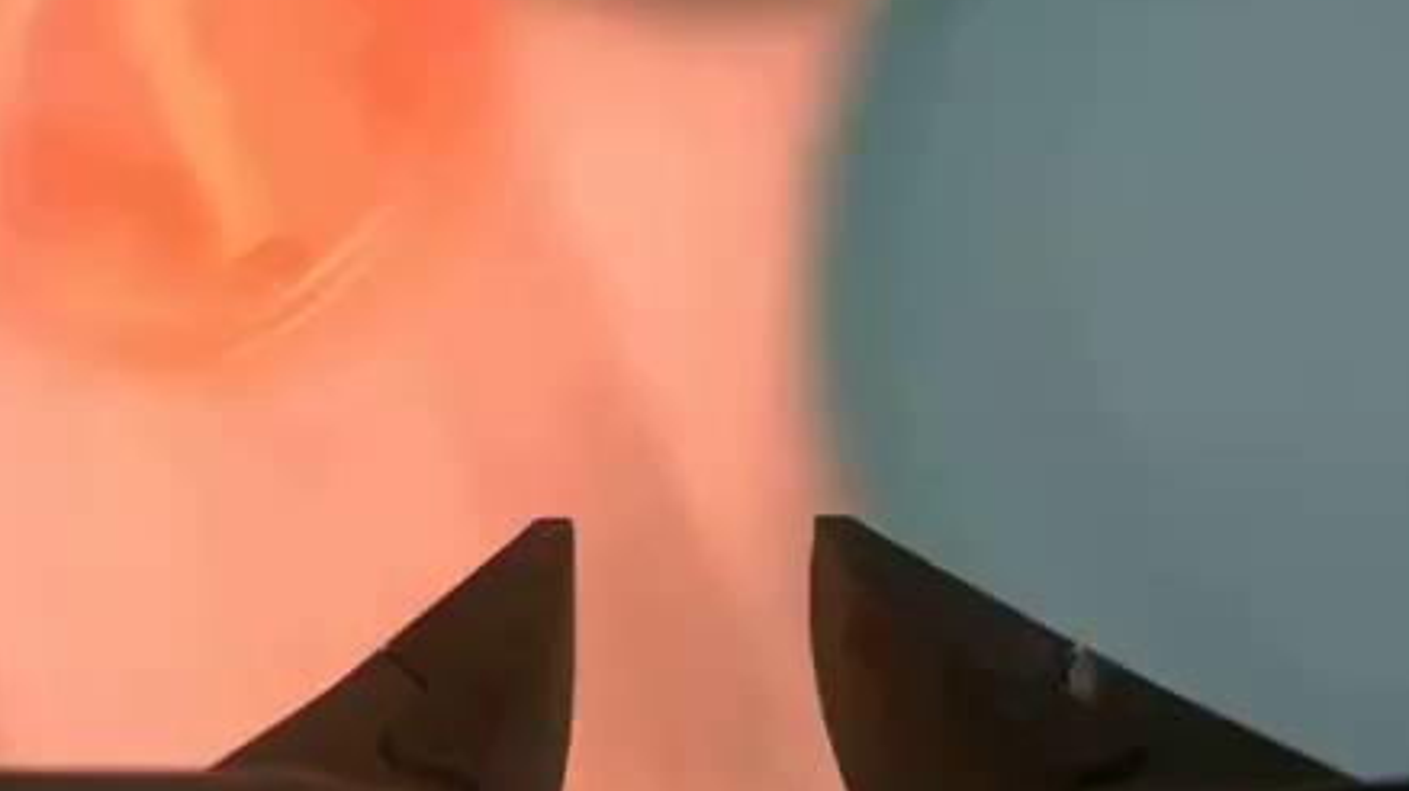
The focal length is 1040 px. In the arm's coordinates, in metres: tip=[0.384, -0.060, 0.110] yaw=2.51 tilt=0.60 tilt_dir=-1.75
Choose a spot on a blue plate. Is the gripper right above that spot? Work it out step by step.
Blue plate: pixel (1220, 242)
Spot straight below the gripper: (795, 561)
Offset right in the picture ~ 0.086 m
Offset up in the picture ~ 0.063 m
Picture right, in the arm's axes = (cos(yaw), sin(yaw)) = (cos(2.51), sin(2.51)) = (-0.807, 0.590)
Picture up, in the arm's axes = (-sin(yaw), cos(yaw)) = (-0.590, -0.807)
Move = offset right * picture right + offset up * picture up = 0.086 * (-0.807, 0.590) + 0.063 * (-0.590, -0.807) = (-0.107, 0.000) m
Goal = tip + move = (0.384, -0.060) + (-0.107, 0.000) = (0.277, -0.060) m
Distance to move = sqrt((-0.107)**2 + 0.000**2) = 0.107 m
Lined up (within 0.02 m)? 0.107 >= 0.02, so no
